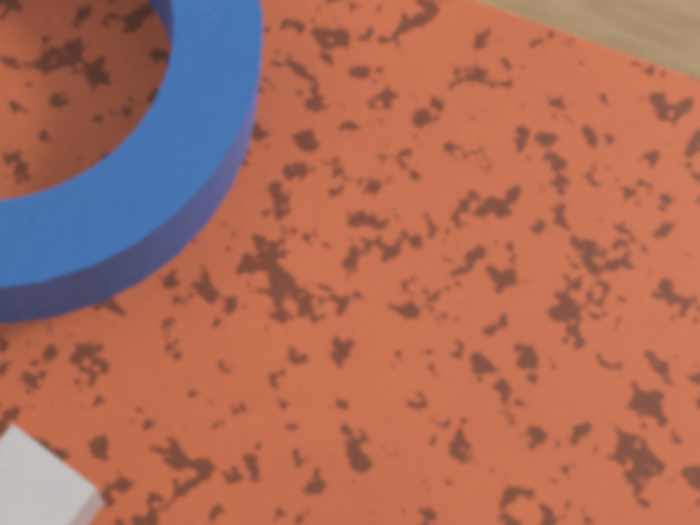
Pixel (232, 117) is how far from the camera? Round it.
Answer:
It's roughly 24 centimetres from the lens.
Does pixel (439, 22) lie farther from the camera than the block at (26, 505)?
Answer:
Yep.
What distance is pixel (248, 197) from the camera at? Round it.
Answer:
Maybe 26 centimetres.
How far into the scene is pixel (82, 376), counting from the camera? Round it.
Answer:
I'd estimate 24 centimetres.
At what distance from the camera does pixel (274, 400) appear? Round it.
Answer:
About 25 centimetres.
